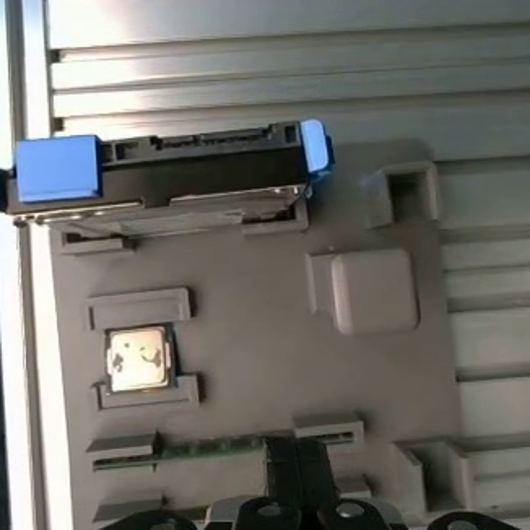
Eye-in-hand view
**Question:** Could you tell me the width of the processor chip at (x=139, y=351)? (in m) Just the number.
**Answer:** 0.035

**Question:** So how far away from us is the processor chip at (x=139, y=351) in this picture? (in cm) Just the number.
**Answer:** 34.4

